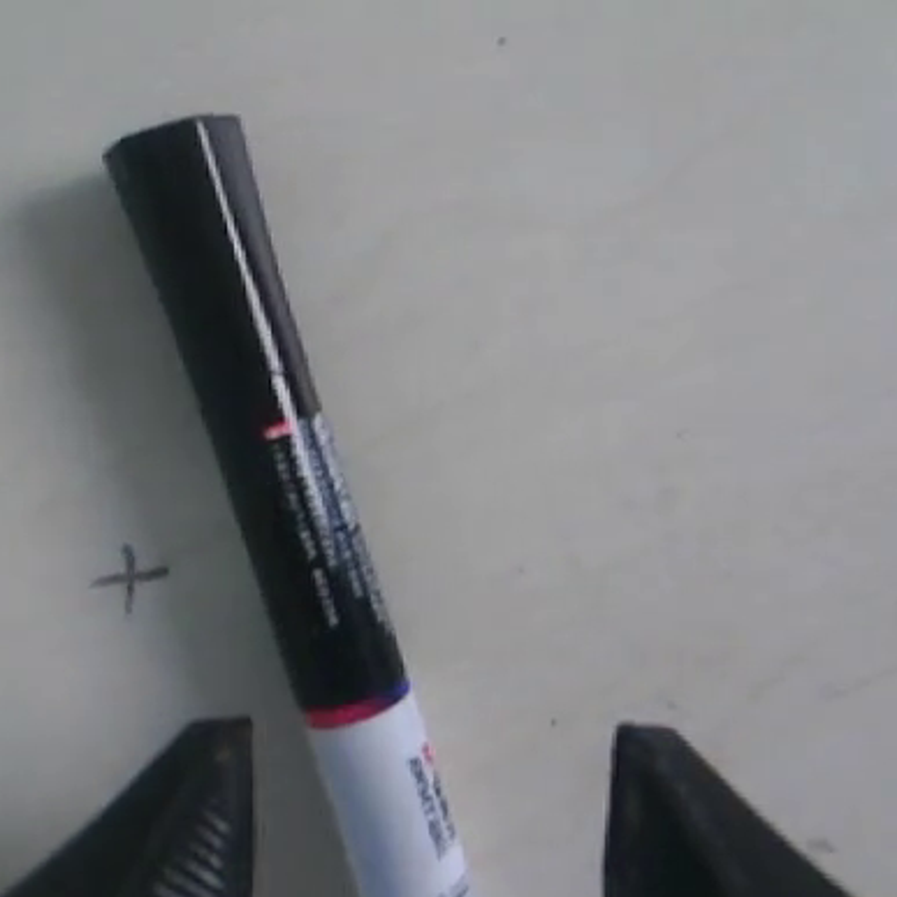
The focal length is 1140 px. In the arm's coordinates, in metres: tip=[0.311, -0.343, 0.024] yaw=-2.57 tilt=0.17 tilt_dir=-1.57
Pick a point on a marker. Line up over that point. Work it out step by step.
Marker: at (186, 179)
Going straight down, the gripper lands at: (424, 707)
Offset right in the picture ≈ -0.028 m
Offset up in the picture ≈ 0.066 m
Picture right, in the arm's axes = (cos(yaw), sin(yaw)) = (cos(-2.57), sin(-2.57)) = (-0.841, -0.541)
Picture up, in the arm's axes = (-sin(yaw), cos(yaw)) = (0.541, -0.841)
Move = offset right × picture right + offset up × picture up = -0.028 × (-0.841, -0.541) + 0.066 × (0.541, -0.841) = (0.059, -0.040) m
Target = tip + move = (0.311, -0.343) + (0.059, -0.040) = (0.370, -0.383) m
Length of the move = √(0.059² + (-0.040)²) = 0.071 m
Lined up before moving (within 0.02 m)? 0.071 ≥ 0.02, so no
